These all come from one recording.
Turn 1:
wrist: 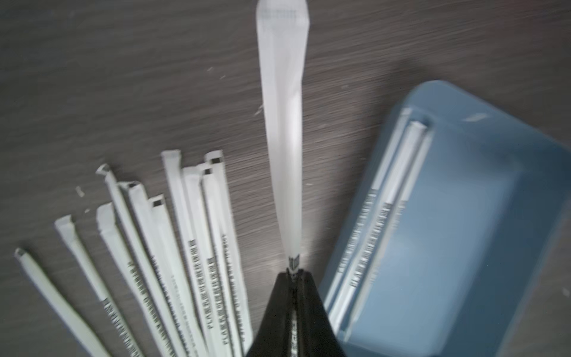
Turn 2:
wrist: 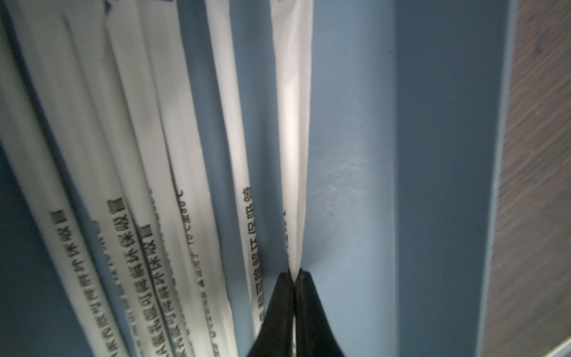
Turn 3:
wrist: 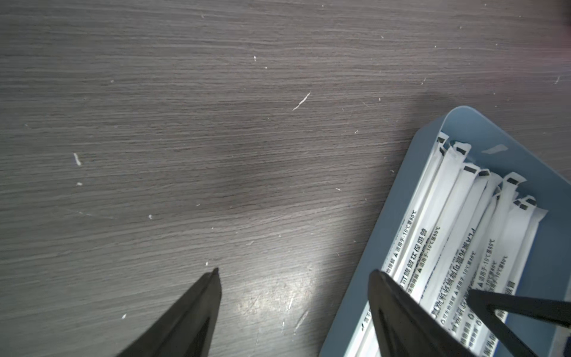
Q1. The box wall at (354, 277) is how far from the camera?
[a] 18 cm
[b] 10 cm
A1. [a] 18 cm

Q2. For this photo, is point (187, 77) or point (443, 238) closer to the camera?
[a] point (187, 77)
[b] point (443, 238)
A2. [a] point (187, 77)

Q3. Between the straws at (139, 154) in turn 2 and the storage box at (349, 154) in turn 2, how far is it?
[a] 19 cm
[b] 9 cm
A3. [b] 9 cm

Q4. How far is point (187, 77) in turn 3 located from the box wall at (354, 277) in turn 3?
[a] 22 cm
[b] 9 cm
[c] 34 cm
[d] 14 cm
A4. [a] 22 cm

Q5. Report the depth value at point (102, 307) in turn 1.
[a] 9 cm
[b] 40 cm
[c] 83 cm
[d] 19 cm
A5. [d] 19 cm

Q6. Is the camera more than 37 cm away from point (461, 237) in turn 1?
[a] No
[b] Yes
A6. [a] No

